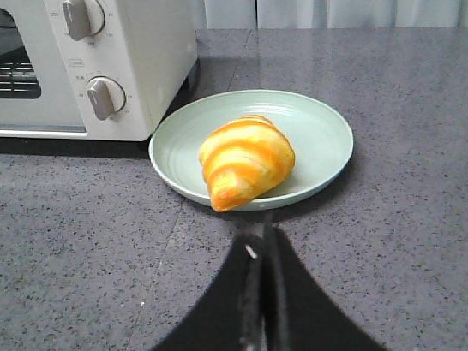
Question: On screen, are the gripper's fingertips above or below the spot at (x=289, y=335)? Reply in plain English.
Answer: The gripper's fingertips appear above the spot at (x=289, y=335) in the shot.

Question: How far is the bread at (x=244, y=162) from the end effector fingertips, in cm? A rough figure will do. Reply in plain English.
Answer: The gap from the gripper tips to the bread at (x=244, y=162) is around 21 centimeters.

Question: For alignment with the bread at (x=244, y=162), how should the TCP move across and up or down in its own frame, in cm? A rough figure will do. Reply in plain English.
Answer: In gripper coordinates, pointing the fingers straight at the bread at (x=244, y=162) calls for a shift of 1 centimeter left and 5 centimeters down.

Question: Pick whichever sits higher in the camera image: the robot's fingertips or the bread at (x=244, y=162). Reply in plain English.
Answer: In the camera image, the bread at (x=244, y=162) appears higher than the robot's fingertips.

